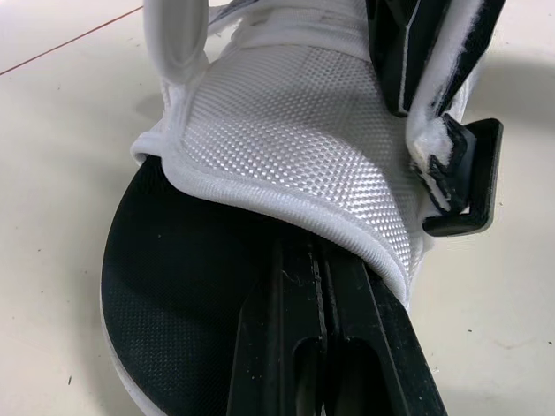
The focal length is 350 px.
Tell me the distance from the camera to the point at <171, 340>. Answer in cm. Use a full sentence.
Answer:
The estimated depth of the point at <171, 340> from the camera is 8.5cm.
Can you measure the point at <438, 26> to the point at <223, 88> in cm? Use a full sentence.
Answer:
The distance from the point at <438, 26> to the point at <223, 88> is 5.2cm.
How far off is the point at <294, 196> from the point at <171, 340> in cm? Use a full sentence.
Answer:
Measured point to point, the point at <171, 340> and the point at <294, 196> are 4.7cm apart.
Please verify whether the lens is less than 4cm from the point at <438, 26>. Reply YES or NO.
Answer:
NO
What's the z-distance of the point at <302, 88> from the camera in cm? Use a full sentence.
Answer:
From where the picture was taken, the point at <302, 88> is about 8.5cm away.
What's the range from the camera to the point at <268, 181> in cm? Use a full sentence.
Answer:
The point at <268, 181> appears at a camera distance of 7.5cm.
